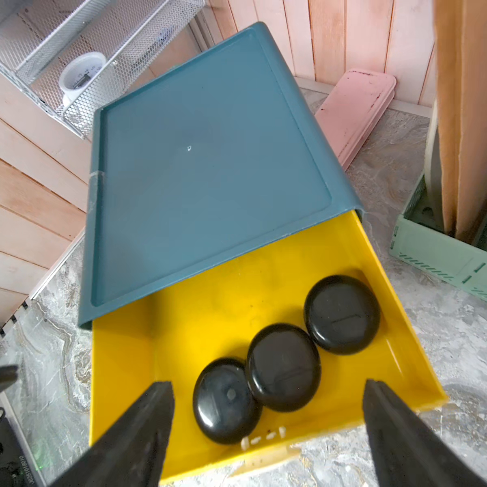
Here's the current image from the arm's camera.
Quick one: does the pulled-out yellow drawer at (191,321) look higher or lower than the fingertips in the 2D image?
higher
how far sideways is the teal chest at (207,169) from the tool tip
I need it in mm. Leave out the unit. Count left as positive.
+46
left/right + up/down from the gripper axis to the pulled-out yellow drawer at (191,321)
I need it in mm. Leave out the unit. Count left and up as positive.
(+64, -63)
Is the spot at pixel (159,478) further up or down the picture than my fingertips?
down
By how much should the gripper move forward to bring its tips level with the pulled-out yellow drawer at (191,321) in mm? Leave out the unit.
104
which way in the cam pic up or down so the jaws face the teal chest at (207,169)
up
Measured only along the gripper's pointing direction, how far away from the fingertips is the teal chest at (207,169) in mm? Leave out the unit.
130
